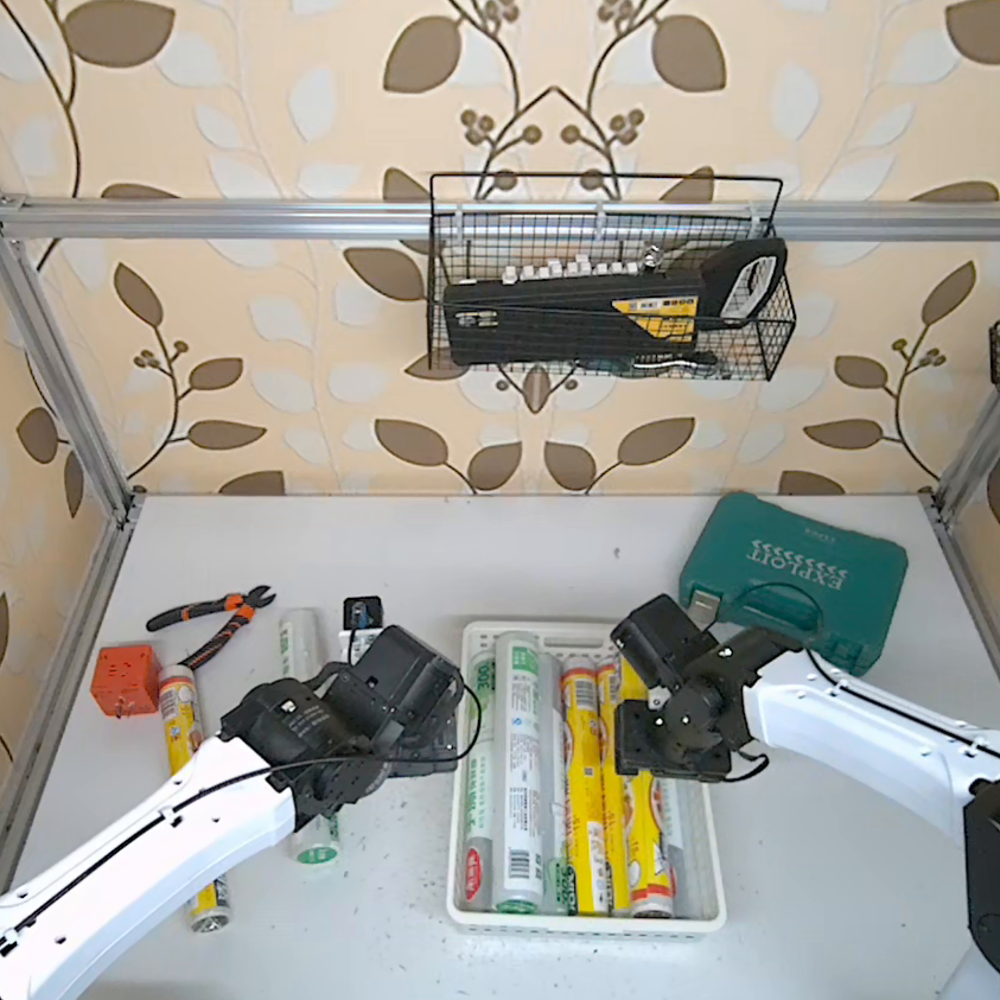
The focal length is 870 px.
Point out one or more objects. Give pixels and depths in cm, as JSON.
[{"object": "orange black pliers", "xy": [243, 605], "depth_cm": 109.5}, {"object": "black yellow tool box", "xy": [662, 301], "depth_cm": 82.3}, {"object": "red cube", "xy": [126, 680], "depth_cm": 98.2}, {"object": "green tool case", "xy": [756, 564], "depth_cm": 109.1}]
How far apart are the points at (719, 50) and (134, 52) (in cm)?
55.4
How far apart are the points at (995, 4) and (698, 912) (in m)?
0.88
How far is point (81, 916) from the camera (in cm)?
43.9
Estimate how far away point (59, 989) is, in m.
0.42
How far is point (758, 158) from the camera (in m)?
0.90
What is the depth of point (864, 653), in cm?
100.9
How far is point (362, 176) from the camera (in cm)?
91.3
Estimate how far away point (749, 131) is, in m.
0.88
